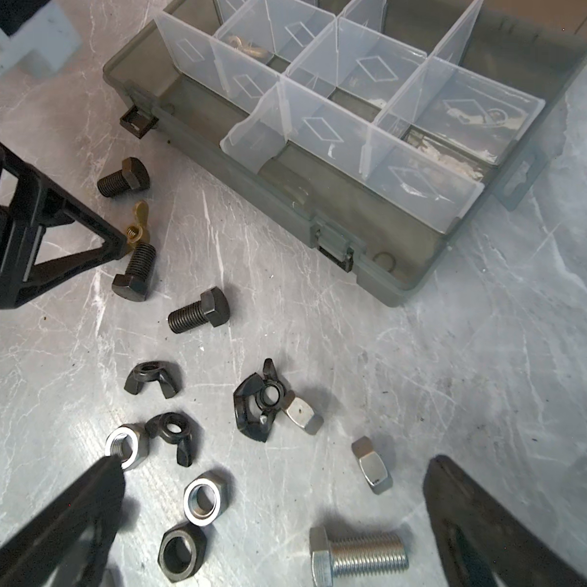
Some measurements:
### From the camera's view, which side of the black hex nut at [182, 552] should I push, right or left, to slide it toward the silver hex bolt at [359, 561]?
left

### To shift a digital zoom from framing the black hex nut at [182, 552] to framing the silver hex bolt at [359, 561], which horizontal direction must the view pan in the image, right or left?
right

